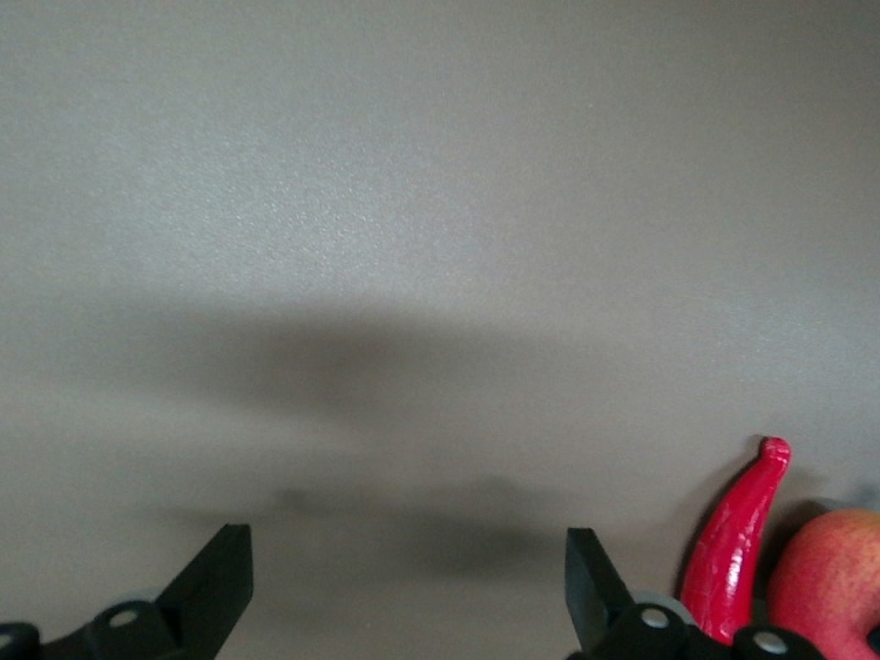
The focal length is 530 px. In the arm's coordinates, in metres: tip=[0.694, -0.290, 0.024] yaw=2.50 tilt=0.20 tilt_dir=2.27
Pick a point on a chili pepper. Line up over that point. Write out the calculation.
Chili pepper: at (719, 574)
Spot straight below the gripper: (399, 495)
Error right in the image ≈ 0.122 m
Error up in the image ≈ -0.038 m
Image right, in the arm's axes = (cos(yaw), sin(yaw)) = (cos(2.50), sin(2.50)) = (-0.801, 0.598)
Image up, in the arm's axes = (-sin(yaw), cos(yaw)) = (-0.598, -0.801)
Move = error right * image right + error up * image up = 0.122 * (-0.801, 0.598) + (-0.038) * (-0.598, -0.801) = (-0.075, 0.103) m
Goal = tip + move = (0.694, -0.290) + (-0.075, 0.103) = (0.619, -0.187) m
Distance to move = sqrt((-0.075)^2 + 0.103^2) = 0.127 m
Lined up before moving (within 0.02 m)? 0.127 >= 0.02, so no
